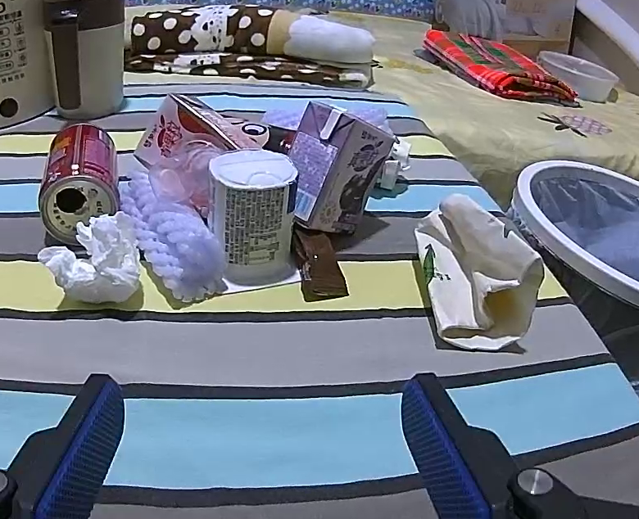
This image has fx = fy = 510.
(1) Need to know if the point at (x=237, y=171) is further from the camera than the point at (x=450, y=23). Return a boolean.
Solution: false
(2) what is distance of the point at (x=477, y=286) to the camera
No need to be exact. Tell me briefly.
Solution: Depth: 10 inches.
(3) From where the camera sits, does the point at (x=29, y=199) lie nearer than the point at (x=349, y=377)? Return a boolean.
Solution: false
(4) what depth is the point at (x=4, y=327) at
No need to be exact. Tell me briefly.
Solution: Somewhere near 9 inches.
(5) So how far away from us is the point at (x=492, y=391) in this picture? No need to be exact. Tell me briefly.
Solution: 9 inches.
